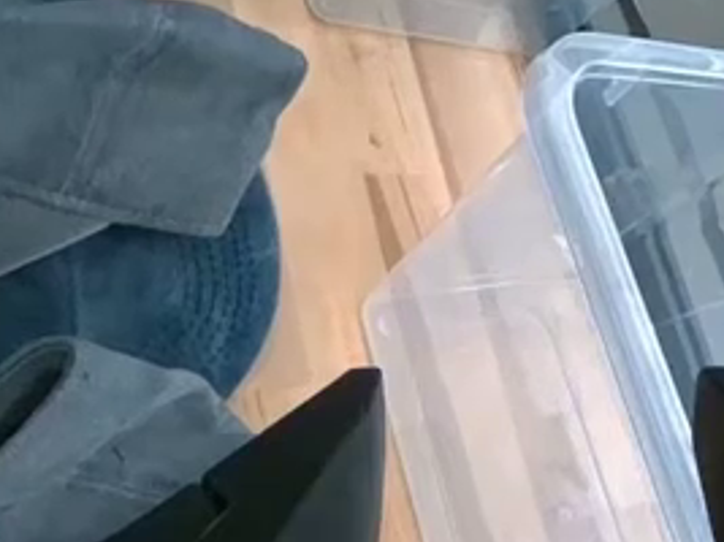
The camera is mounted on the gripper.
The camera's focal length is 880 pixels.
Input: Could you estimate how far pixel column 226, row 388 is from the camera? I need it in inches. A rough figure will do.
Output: Approximately 12 inches
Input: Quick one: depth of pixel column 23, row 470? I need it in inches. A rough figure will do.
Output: Approximately 8 inches
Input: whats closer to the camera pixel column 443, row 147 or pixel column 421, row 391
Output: Pixel column 421, row 391
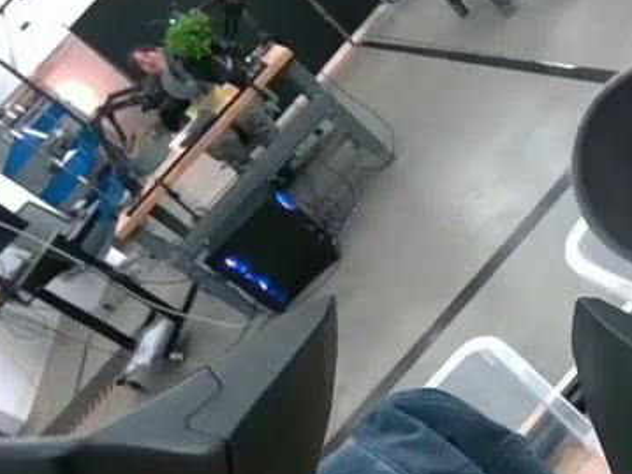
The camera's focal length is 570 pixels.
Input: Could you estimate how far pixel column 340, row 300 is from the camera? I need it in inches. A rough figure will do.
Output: Approximately 106 inches
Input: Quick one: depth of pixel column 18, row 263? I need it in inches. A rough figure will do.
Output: Approximately 130 inches
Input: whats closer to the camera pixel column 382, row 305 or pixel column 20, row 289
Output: Pixel column 382, row 305
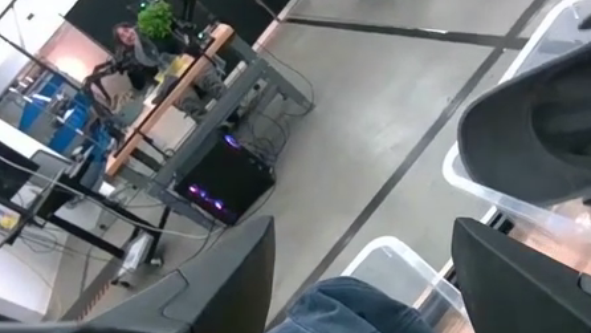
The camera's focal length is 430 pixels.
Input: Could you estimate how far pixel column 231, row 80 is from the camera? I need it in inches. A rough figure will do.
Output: Approximately 122 inches
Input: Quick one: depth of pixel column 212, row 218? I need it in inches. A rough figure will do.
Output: Approximately 122 inches
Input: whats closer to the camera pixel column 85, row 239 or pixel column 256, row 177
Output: Pixel column 256, row 177
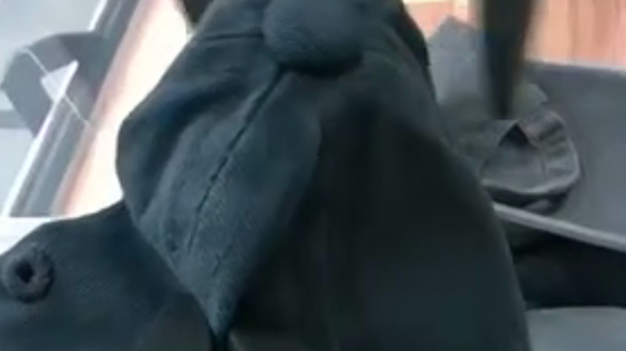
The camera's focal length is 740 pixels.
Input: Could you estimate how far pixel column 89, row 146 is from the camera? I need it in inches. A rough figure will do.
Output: Approximately 23 inches
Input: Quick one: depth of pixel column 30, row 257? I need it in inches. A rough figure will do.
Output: Approximately 4 inches
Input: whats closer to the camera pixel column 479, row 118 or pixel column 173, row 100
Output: Pixel column 173, row 100
